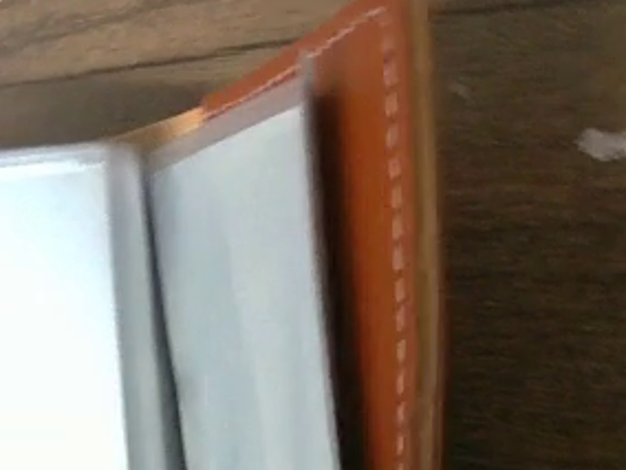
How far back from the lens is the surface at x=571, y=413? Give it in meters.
0.108 m
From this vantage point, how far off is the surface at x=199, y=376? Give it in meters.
0.124 m
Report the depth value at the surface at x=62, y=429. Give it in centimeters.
12.9 cm
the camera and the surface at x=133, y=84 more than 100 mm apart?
Yes
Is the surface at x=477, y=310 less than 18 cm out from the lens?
Yes
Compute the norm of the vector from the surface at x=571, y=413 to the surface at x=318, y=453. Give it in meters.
0.035 m
